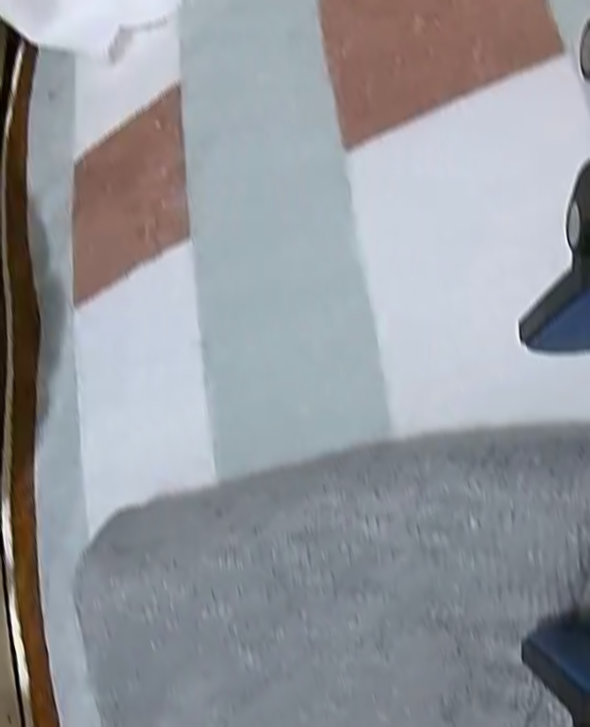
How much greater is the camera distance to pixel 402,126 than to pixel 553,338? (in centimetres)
Roughly 9.4cm farther from the camera.
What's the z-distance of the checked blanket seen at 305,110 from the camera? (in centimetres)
24.1cm or so.
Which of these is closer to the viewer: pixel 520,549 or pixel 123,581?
Pixel 520,549, by the look of it.
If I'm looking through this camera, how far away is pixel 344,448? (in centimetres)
It's about 20.8cm away.
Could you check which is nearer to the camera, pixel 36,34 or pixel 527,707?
Pixel 527,707, it seems.
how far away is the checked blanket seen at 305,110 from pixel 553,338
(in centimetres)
About 14.7cm apart.
